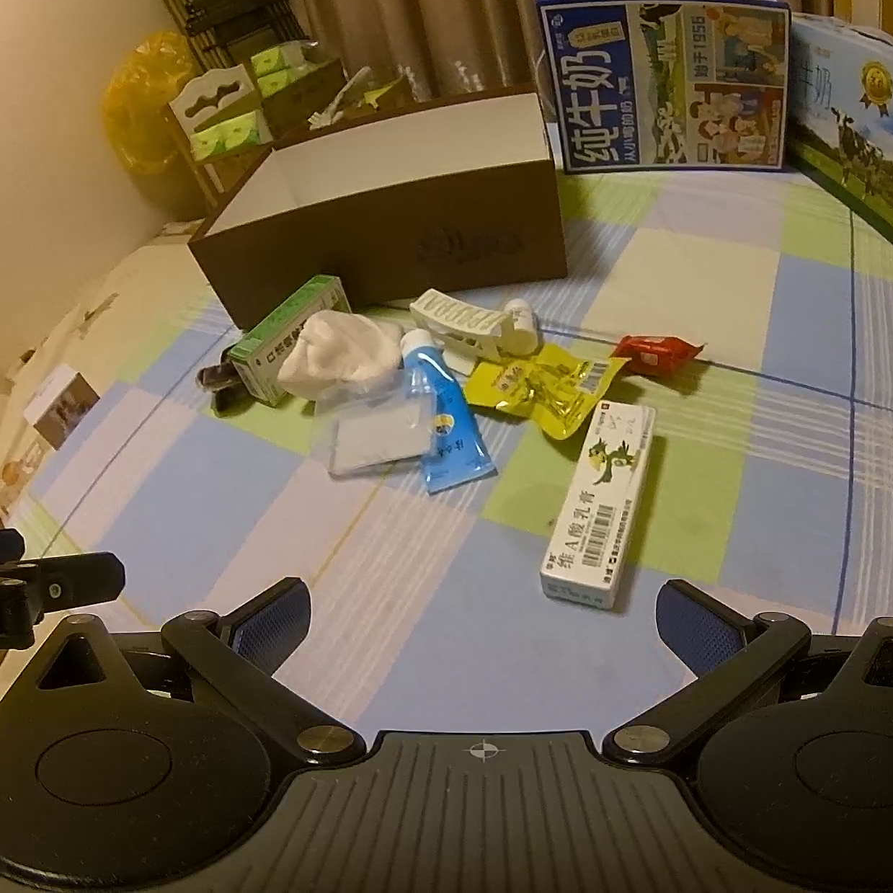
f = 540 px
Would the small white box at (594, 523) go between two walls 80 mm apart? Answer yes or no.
Yes
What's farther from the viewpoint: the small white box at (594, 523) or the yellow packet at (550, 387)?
The farther one is the yellow packet.
